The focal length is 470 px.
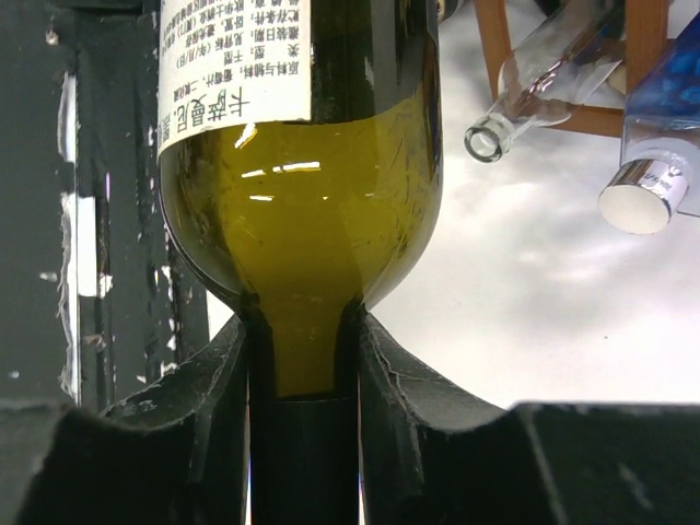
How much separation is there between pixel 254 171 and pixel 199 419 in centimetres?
5.2

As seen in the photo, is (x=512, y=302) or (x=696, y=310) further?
(x=696, y=310)

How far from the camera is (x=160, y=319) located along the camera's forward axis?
304 millimetres

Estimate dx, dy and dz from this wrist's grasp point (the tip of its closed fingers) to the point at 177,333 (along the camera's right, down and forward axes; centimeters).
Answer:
(-10.0, 3.0, 15.6)

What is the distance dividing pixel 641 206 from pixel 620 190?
0.012 meters

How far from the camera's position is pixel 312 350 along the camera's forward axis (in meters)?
0.111

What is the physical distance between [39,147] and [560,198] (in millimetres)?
413

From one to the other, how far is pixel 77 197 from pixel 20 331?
96 mm

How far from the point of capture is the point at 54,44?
33.3 cm

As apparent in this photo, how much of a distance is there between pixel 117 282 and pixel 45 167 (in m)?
0.096

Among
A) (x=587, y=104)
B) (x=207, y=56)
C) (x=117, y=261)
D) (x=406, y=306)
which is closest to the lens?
(x=207, y=56)

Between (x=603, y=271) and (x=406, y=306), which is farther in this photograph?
(x=603, y=271)

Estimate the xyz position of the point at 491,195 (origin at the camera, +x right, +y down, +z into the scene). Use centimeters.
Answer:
(11.7, -5.6, 40.5)

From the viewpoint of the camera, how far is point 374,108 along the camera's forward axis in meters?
0.101

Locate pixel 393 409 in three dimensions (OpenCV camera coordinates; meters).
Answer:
(0.007, 0.023, 0.074)

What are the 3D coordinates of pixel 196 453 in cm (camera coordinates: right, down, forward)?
(-2.0, 2.4, 5.8)

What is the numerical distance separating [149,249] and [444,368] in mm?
226

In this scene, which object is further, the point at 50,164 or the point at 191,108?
the point at 50,164

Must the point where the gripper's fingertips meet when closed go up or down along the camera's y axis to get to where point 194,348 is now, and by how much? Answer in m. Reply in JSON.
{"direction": "down", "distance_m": 0.040}

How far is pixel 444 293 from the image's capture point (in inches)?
14.45

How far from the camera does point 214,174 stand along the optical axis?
9.8 cm

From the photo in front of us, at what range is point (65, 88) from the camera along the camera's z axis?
12.84 inches

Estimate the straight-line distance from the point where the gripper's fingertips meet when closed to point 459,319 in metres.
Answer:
0.237

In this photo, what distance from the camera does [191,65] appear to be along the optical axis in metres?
0.099

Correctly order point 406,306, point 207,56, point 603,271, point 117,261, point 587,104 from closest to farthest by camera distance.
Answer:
point 207,56 < point 117,261 < point 406,306 < point 587,104 < point 603,271

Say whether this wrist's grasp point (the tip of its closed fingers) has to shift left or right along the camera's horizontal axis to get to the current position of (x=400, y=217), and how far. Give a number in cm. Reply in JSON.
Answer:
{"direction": "right", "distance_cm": 2.6}

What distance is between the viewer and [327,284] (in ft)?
0.354
